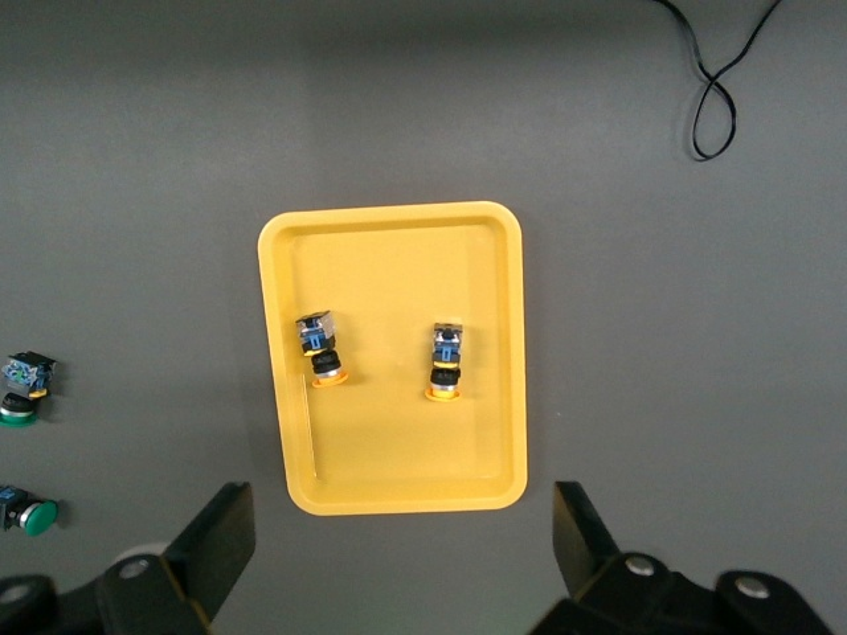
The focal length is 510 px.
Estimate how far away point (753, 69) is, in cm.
49.8
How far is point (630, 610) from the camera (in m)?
0.089
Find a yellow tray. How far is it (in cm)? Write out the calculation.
Position in the image: (368, 446)
Opposite edges: (387, 206), (405, 510)
Size in pixels = sqrt((405 - 387)^2 + (510 - 206)^2) = 305 px
True size: about 33.4 cm
Depth = focal length * true size / size in pixels = 510 * 33.4 / 305 = 55.8 cm
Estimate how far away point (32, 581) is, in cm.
10.2
